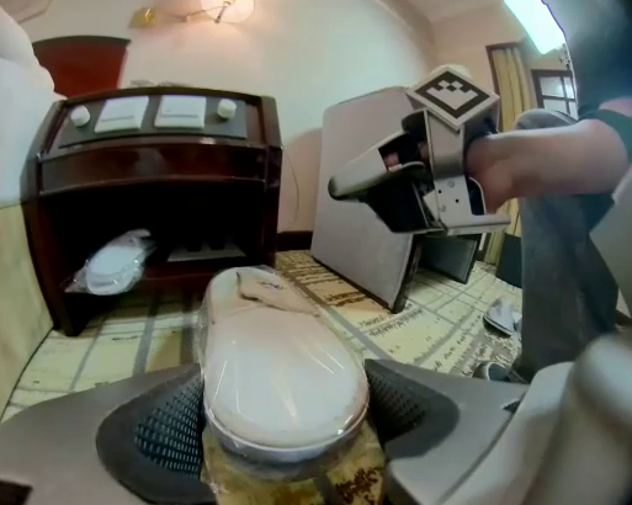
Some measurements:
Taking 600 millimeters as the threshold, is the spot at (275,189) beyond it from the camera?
No.
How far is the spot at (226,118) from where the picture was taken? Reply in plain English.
Somewhere near 297 millimeters.
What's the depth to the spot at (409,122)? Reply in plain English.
I'd estimate 149 millimeters.
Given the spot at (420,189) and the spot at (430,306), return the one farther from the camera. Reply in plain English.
The spot at (430,306) is the farther one.
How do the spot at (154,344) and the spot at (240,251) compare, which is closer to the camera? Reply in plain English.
It's the spot at (154,344).
